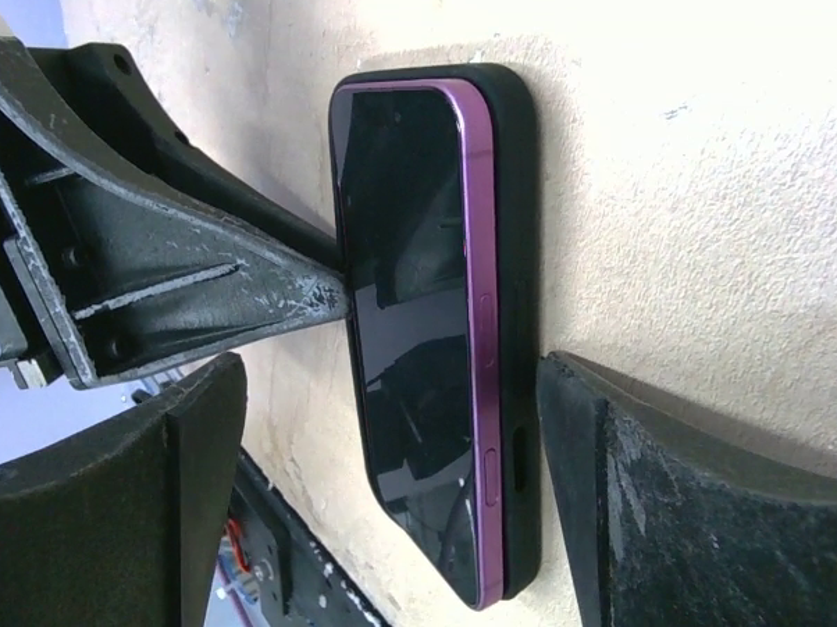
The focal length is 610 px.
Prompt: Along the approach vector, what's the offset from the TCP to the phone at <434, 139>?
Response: About 3.2 cm

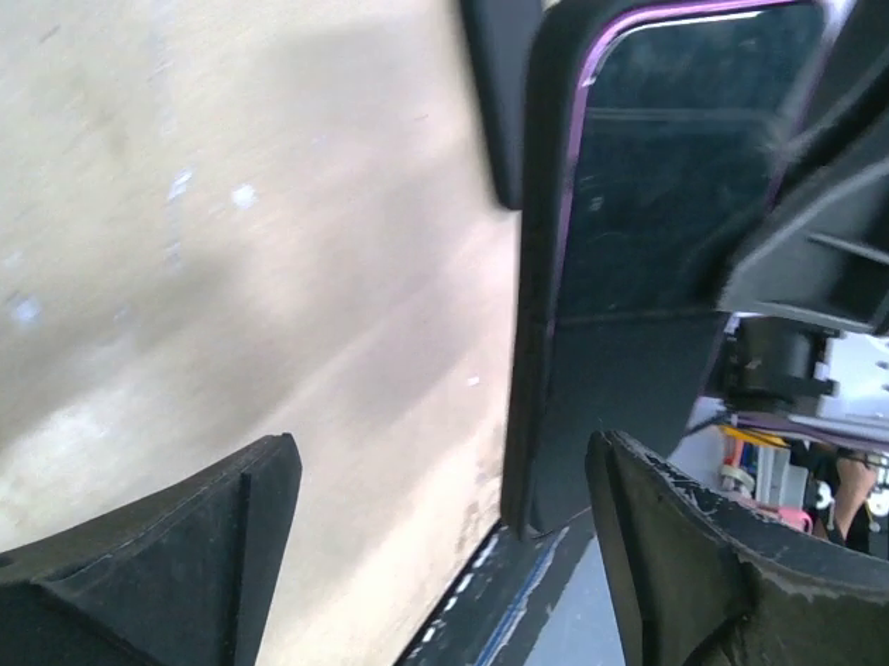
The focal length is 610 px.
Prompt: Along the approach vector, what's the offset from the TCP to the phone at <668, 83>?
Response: About 2.9 cm

